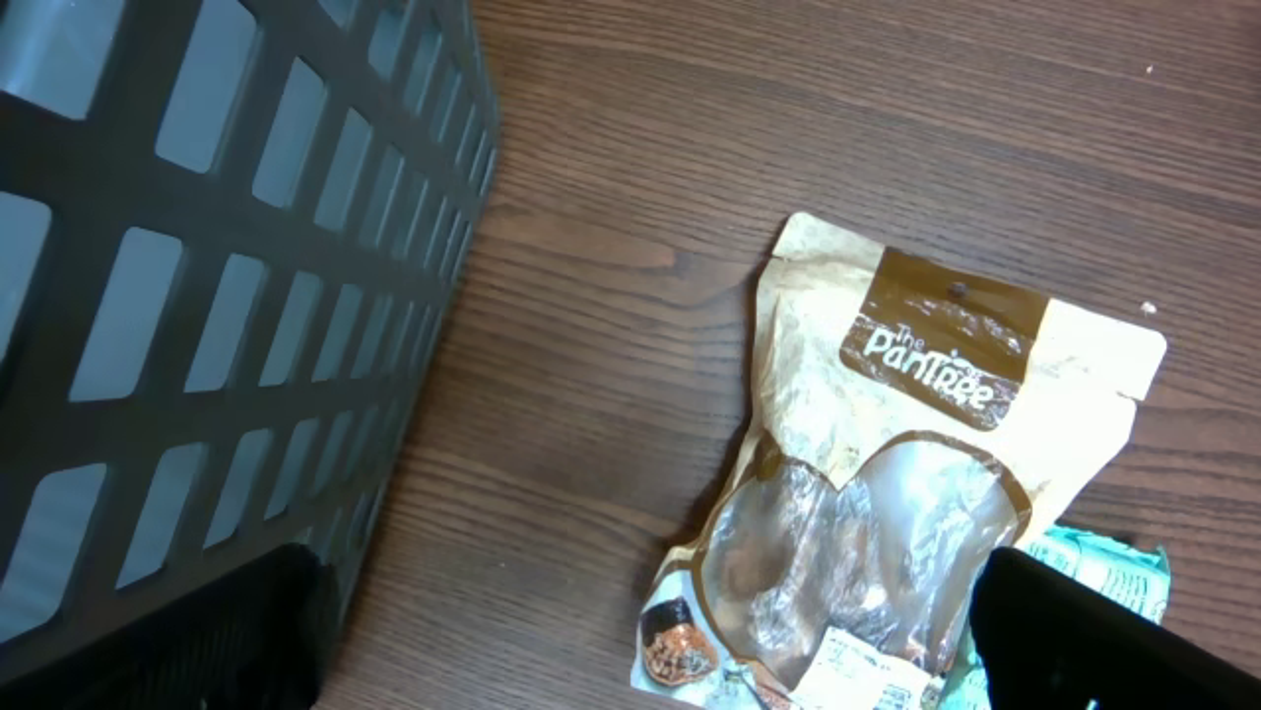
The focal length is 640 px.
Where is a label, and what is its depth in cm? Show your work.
Position in the image: (938, 338)
Edges: (865, 295), (1026, 369)
Apparent size = √((1026 − 865)² + (369 − 295)²) = 177 px
Physical size ≈ 7.0 cm
Distance from the camera = focal length × physical size ÷ apparent size = 640 × 7.0 ÷ 177 = 25.3 cm
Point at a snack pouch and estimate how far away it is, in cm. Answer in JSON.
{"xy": [952, 387], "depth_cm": 25.9}
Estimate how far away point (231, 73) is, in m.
0.103
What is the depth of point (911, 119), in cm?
29.9
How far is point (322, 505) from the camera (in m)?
0.213
